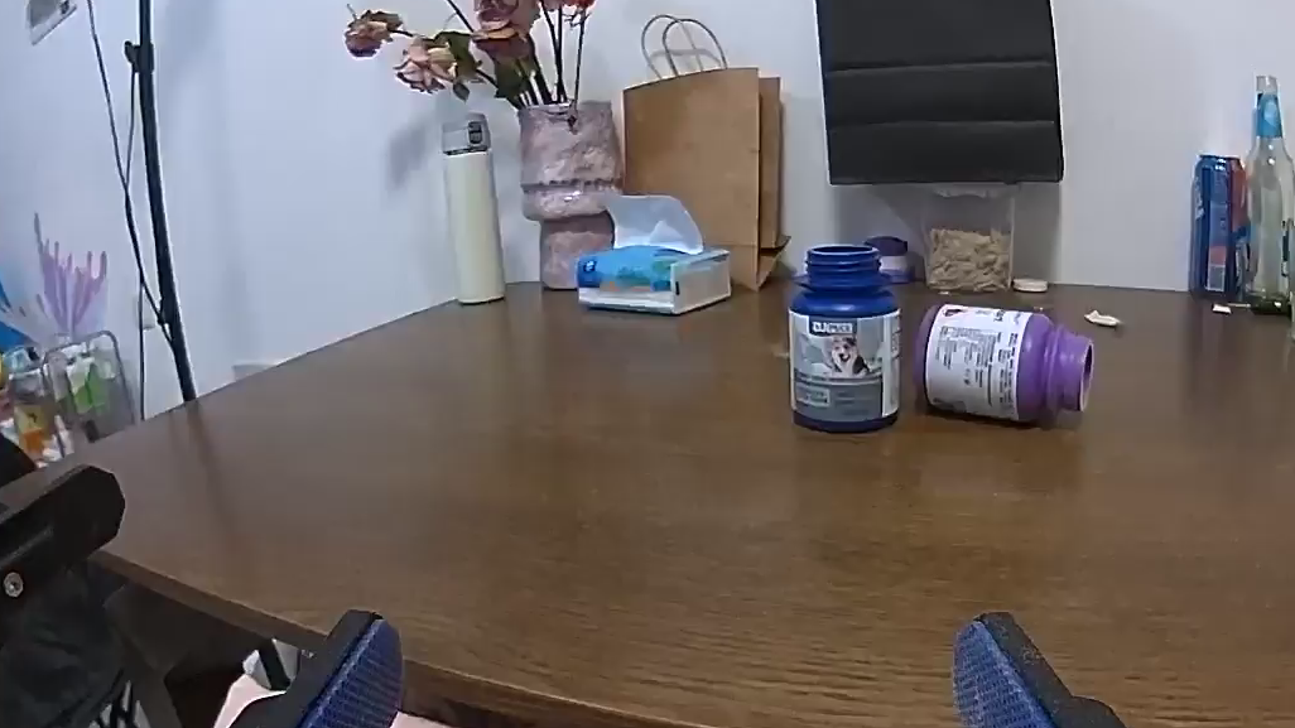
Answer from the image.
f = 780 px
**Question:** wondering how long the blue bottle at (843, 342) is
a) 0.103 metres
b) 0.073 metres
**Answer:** a)

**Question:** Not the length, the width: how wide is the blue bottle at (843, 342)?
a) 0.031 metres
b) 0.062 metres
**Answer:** b)

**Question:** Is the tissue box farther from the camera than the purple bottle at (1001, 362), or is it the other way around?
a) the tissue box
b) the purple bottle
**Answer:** a)

